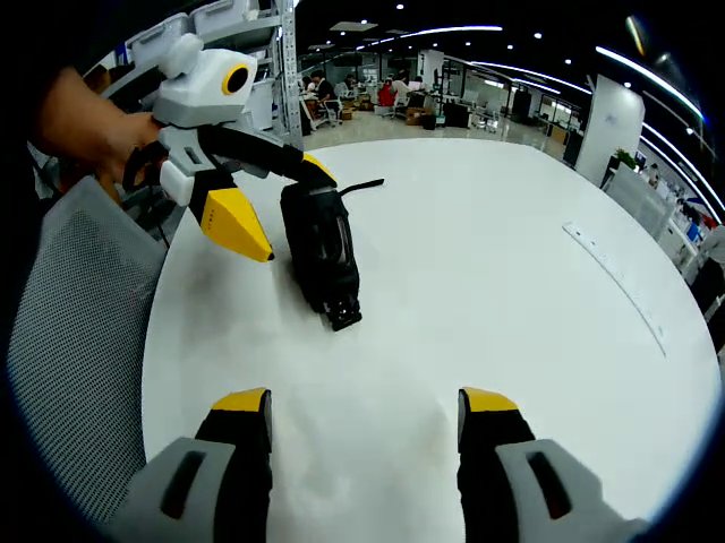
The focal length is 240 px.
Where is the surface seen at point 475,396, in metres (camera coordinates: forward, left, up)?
(0.091, -0.049, -0.053)

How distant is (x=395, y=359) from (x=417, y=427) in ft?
0.168

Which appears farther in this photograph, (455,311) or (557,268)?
(557,268)

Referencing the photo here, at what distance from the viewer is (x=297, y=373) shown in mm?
154

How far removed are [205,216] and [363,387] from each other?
14.5cm

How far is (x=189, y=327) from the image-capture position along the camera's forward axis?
17.6cm

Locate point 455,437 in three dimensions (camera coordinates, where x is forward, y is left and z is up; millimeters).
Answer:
(121, -57, -100)

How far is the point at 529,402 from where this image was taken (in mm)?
129

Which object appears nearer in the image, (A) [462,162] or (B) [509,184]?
(B) [509,184]

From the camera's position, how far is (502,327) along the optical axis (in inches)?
6.88

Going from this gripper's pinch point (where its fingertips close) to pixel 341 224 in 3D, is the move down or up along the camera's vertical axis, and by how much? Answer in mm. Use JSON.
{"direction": "up", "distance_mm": 99}

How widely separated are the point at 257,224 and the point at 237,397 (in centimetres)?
8.8

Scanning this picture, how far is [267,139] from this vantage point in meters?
0.175

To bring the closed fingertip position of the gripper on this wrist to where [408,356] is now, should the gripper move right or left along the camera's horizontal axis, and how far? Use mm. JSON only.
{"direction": "right", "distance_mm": 26}

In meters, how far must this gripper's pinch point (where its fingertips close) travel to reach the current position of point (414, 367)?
0.043

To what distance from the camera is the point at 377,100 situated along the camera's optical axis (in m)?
3.883

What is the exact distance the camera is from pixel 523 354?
15.6 centimetres

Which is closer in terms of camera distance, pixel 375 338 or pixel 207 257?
pixel 375 338

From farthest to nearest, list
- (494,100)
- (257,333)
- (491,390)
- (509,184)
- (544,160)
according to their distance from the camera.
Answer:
(494,100)
(544,160)
(509,184)
(257,333)
(491,390)

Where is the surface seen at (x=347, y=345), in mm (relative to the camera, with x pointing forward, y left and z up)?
(170, 14, -48)

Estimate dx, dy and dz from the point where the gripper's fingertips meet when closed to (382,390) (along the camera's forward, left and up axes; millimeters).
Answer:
(21, -7, -12)

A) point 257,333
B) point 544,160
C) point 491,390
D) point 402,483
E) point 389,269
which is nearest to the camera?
point 402,483

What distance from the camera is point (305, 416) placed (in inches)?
5.26

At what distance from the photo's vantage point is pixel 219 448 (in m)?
0.053

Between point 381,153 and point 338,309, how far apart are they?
41.0 centimetres

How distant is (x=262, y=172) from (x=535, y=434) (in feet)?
1.033

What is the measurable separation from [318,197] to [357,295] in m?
0.079
